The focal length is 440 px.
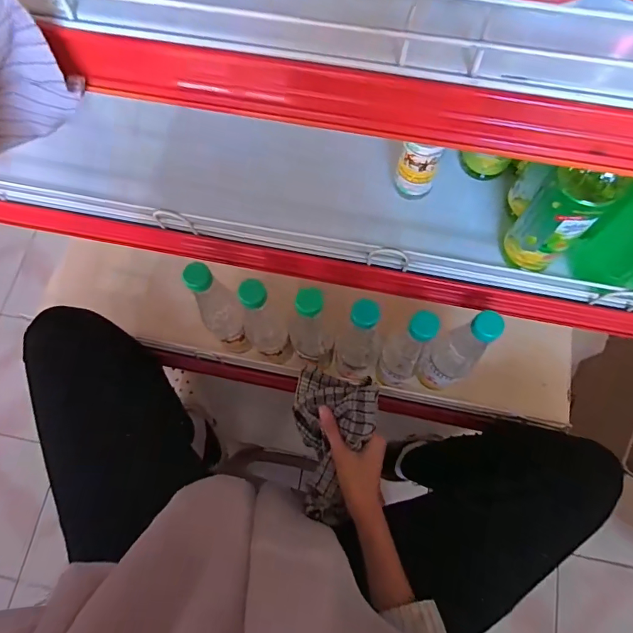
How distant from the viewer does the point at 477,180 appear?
513 mm

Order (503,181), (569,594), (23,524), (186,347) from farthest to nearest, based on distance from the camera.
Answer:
(23,524), (569,594), (186,347), (503,181)

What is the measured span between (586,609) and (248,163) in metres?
1.093

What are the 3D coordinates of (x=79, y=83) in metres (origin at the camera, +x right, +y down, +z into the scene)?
(-0.149, -0.147, 0.277)

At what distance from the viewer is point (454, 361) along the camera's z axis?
543 mm

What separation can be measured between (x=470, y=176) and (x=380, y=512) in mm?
399

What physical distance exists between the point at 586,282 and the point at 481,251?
0.109 m

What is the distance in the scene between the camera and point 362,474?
50.5cm

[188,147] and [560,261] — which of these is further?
[188,147]

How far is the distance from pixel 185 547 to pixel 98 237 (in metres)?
0.366

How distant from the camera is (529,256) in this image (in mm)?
441

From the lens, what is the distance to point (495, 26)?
27.8 centimetres

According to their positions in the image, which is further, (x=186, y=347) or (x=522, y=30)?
(x=186, y=347)

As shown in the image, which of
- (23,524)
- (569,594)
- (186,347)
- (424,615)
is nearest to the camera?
(424,615)

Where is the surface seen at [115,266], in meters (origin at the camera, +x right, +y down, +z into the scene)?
(-0.347, -0.086, 0.756)

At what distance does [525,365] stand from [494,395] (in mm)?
79

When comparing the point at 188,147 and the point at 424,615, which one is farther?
the point at 188,147

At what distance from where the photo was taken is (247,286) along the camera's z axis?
1.528 ft

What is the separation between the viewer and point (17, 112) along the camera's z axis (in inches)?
11.19

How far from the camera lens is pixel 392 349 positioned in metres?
0.568

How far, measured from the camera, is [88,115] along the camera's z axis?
20.84 inches

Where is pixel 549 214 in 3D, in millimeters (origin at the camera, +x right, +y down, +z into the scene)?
(205, -90, 385)

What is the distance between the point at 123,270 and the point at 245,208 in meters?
0.323
